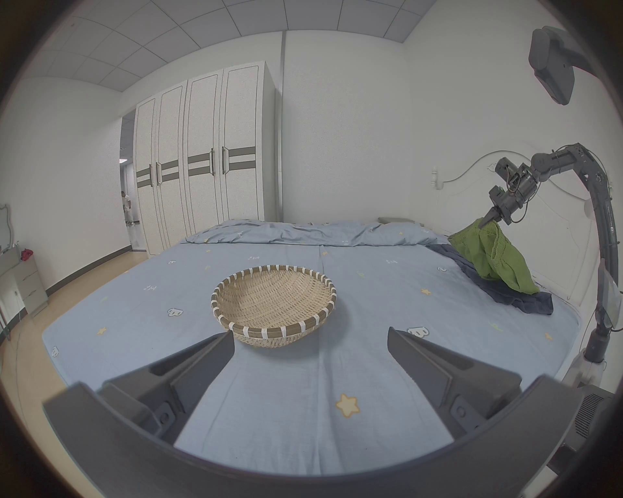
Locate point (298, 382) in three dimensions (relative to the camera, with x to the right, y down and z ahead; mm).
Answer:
(-21, 214, 225)

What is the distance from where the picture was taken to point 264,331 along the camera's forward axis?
0.728 feet

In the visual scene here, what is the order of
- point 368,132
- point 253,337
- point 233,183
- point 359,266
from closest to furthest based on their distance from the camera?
point 253,337
point 359,266
point 233,183
point 368,132

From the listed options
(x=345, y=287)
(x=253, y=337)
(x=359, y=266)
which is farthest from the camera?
(x=359, y=266)

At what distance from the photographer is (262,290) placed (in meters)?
0.460

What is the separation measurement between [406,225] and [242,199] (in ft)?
4.324

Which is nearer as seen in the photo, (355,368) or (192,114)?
(355,368)

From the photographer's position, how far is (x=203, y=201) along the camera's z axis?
135.5 cm

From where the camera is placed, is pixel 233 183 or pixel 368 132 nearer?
pixel 233 183

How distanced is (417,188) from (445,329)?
1.807 meters

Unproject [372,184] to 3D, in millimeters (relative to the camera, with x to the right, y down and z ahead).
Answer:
(706, -744, 1808)

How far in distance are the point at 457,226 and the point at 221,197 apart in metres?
1.961

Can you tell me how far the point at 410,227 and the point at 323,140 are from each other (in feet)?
4.339

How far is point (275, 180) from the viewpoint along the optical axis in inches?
69.67

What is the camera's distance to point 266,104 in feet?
3.974

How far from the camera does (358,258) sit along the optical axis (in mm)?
734

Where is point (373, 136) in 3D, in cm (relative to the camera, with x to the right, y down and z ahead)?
(71.2, -127.6, 162.6)

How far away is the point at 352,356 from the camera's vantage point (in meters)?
0.276

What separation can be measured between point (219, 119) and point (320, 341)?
1.736 m

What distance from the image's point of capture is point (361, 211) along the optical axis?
1.906 m

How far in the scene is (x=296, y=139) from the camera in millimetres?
1651

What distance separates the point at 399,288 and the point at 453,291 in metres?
0.198

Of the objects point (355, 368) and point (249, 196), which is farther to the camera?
point (249, 196)
